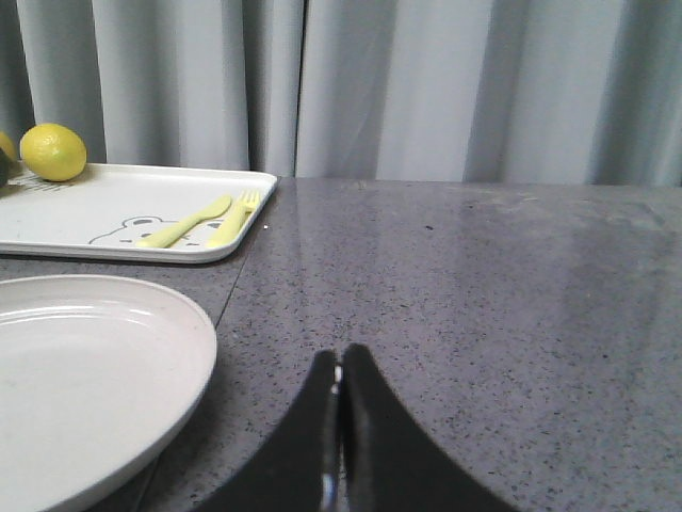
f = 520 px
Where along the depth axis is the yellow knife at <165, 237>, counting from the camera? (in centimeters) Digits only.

45.2

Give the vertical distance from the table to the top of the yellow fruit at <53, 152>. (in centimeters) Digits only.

6.5

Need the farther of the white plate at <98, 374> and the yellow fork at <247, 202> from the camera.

yellow fork

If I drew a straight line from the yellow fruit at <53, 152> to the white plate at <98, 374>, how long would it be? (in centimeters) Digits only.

40.0

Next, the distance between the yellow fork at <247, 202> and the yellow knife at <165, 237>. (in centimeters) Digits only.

12.2

